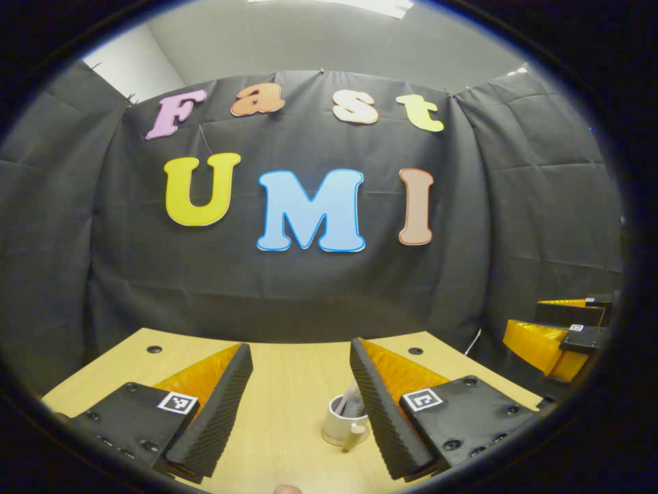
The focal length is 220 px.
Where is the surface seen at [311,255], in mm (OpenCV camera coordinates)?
(-62, 35, 785)

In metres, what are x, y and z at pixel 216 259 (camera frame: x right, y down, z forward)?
(-0.409, 0.051, 0.721)

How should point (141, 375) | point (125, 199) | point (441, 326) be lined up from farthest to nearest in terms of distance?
point (441, 326) → point (125, 199) → point (141, 375)

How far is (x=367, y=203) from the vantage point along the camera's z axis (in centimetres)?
81.0

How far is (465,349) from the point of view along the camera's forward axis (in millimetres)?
875

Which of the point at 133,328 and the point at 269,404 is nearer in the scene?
the point at 269,404

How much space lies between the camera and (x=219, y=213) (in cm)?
71.6

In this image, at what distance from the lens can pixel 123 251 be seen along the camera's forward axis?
61.8 centimetres

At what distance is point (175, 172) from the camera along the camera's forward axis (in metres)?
0.664

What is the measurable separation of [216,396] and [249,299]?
28.86 inches

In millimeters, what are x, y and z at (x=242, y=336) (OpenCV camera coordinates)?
(-326, 398, 739)

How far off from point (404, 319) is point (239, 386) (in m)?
0.896

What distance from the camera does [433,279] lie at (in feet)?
2.775

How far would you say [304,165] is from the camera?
2.513 ft

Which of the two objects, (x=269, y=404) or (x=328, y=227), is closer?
(x=269, y=404)

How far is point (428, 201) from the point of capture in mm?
807

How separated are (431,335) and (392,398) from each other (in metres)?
0.921

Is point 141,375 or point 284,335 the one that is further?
point 284,335

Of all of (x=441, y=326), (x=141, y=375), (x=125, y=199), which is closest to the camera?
(x=141, y=375)

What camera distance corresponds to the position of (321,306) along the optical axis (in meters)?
0.795

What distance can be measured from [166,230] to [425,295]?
110.6 centimetres

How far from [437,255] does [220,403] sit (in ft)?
3.009

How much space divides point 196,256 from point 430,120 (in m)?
1.199
